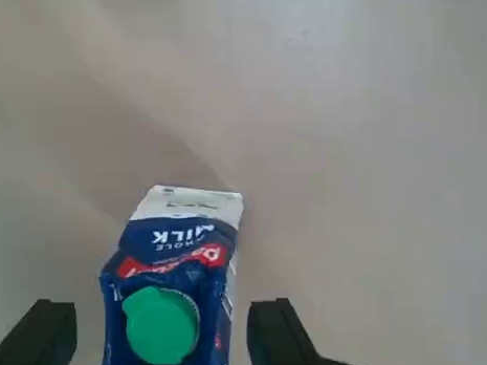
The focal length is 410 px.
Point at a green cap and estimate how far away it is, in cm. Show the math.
Pixel: (162, 318)
Endpoints: (127, 326), (198, 326)
Size in pixels = 198 - 127 = 71 px
Physical size: about 3.2 cm
Distance from the camera = focal length * physical size / size in pixels = 410 * 3.2 / 71 = 18.5 cm
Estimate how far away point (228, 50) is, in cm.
32.5
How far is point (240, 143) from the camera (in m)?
0.344
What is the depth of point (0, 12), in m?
0.335
